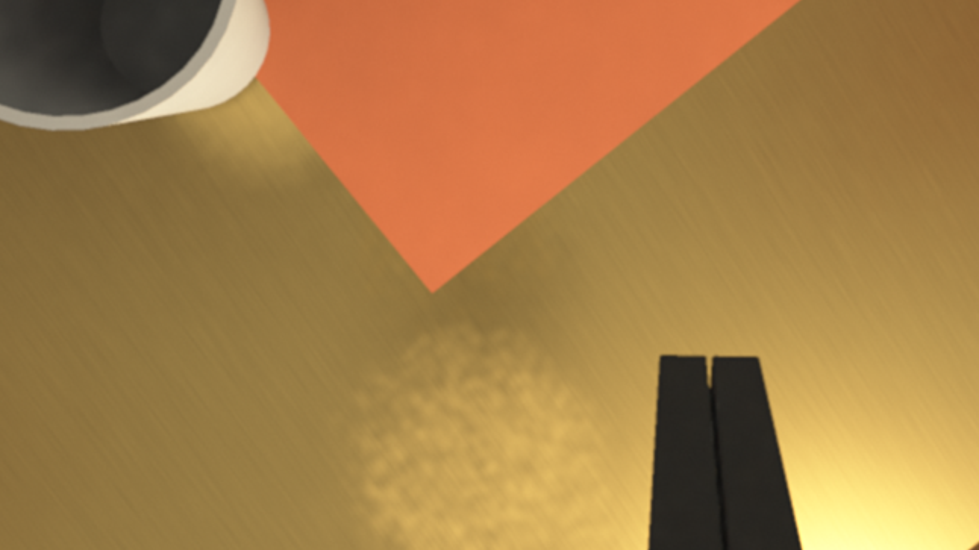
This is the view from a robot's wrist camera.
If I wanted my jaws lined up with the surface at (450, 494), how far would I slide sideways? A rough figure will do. 7 cm to the left
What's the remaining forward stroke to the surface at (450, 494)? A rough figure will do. 10 cm
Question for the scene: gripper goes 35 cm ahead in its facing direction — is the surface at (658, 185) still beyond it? No
